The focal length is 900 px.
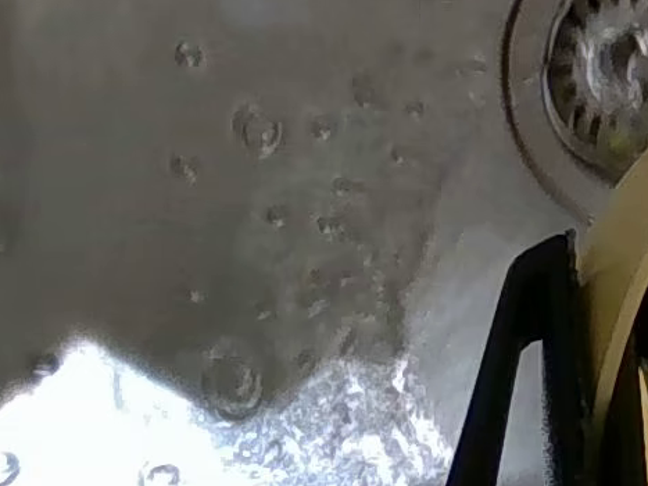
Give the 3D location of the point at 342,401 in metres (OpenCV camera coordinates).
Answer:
(0.008, 0.054, 0.309)

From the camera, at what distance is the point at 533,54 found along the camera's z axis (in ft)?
1.047

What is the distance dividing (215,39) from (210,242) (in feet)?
0.215

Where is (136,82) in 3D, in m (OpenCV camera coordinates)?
(-0.056, -0.050, 0.306)

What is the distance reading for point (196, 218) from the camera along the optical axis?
307mm

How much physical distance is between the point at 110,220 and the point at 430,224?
104mm

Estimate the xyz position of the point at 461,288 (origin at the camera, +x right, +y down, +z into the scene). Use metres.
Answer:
(0.049, 0.015, 0.314)

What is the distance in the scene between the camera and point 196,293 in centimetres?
30.6

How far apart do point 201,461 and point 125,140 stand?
0.106 metres

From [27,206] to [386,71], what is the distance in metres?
0.122

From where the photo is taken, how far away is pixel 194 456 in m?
0.304

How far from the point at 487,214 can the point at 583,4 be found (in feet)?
0.276

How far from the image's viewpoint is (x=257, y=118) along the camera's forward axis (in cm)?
30.9

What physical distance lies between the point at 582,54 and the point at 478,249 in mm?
81

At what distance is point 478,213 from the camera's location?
31.6 cm

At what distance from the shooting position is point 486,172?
31.6 cm

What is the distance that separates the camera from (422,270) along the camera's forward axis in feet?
1.027

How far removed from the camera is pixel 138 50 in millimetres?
306
